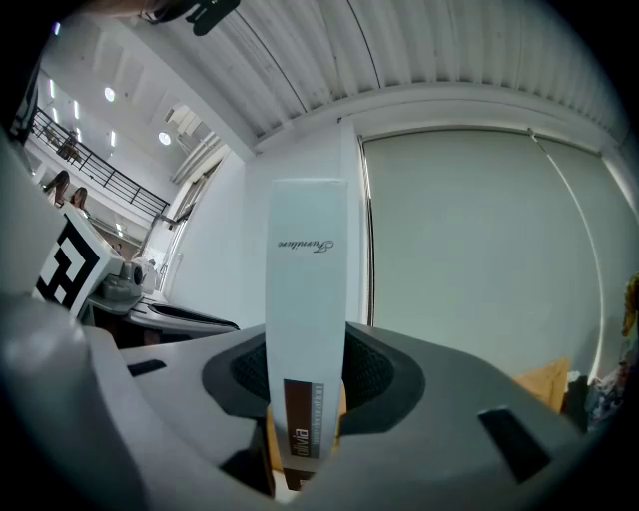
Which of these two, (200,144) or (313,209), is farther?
(200,144)

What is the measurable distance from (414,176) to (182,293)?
6.996 ft

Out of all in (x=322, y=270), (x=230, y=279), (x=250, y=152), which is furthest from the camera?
(x=250, y=152)

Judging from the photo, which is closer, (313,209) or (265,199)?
(313,209)

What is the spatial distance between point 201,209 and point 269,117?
148.6 cm

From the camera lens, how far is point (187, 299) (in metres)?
1.062

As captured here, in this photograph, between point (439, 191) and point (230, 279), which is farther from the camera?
point (230, 279)

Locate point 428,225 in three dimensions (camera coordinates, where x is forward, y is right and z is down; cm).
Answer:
(65.7, 55.9, -13.7)

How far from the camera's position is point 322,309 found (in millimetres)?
71

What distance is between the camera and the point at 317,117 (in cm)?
110.6

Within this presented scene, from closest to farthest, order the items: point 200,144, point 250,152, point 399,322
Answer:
point 399,322
point 250,152
point 200,144

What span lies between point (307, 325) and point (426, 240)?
783 millimetres

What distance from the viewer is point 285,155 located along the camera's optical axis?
1220 millimetres

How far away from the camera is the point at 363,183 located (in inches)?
30.94

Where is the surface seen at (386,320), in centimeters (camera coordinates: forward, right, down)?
(58.2, 29.5, 29.5)

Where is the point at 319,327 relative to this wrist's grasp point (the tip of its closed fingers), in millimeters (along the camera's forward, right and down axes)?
(-36, 8, -15)

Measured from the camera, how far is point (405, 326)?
21.29 inches

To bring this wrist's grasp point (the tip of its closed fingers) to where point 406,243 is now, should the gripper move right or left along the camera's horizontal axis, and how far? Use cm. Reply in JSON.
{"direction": "right", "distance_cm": 44.1}

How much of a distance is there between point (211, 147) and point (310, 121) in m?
4.522

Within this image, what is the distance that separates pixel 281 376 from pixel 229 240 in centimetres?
119.4

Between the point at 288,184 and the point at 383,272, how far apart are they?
0.689 m

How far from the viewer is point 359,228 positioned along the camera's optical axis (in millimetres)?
601

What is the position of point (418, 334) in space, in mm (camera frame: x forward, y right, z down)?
(506, 412, 338)

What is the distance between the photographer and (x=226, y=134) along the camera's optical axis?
1213 mm

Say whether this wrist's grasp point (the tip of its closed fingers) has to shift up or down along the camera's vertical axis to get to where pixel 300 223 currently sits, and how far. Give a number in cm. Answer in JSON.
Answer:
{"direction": "up", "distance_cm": 6.7}

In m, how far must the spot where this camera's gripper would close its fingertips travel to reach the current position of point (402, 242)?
0.726

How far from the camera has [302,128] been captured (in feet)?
3.970
